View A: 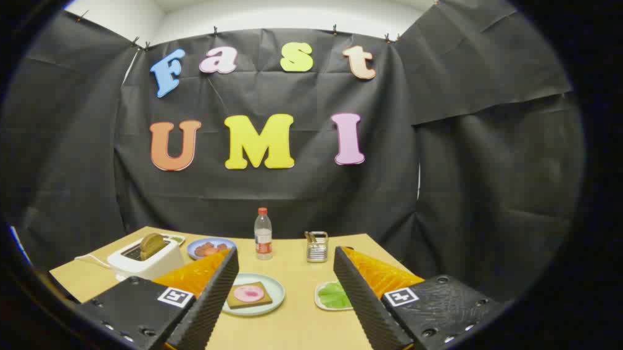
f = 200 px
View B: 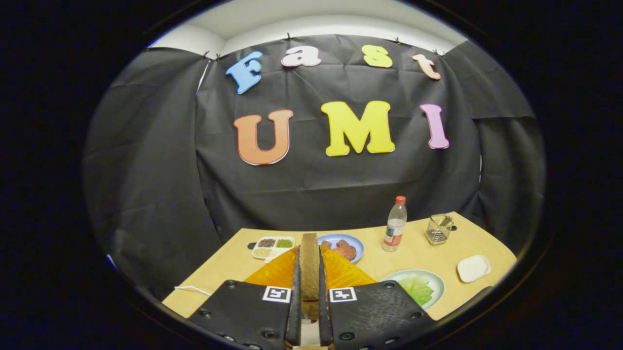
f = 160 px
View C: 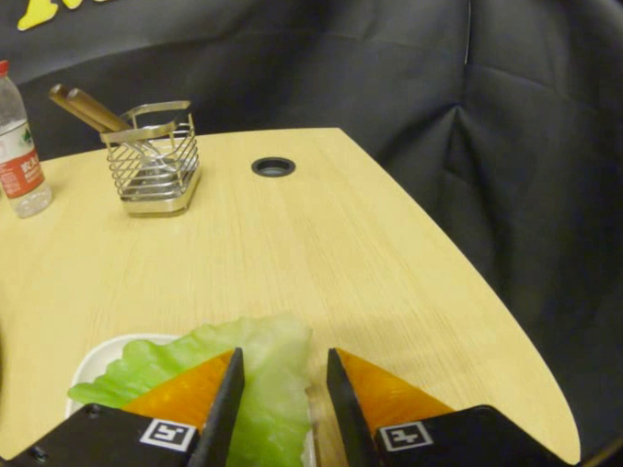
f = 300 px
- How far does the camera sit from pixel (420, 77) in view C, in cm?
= 58.0
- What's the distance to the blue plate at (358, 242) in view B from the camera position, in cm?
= 53.1
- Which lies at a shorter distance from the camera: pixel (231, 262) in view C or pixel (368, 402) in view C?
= pixel (368, 402) in view C
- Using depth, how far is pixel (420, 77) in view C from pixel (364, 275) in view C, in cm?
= 61.9
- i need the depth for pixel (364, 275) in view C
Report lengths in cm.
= 23.6
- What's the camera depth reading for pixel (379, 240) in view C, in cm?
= 27.8
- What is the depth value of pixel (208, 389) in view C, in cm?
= 9.9
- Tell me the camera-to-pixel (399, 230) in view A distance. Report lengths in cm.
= 106.7
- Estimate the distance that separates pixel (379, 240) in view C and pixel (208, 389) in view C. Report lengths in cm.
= 21.8
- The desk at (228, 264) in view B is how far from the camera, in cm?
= 39.2
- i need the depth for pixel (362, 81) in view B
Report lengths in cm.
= 66.4
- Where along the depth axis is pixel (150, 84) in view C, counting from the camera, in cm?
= 46.3
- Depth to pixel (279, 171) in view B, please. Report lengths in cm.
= 75.8
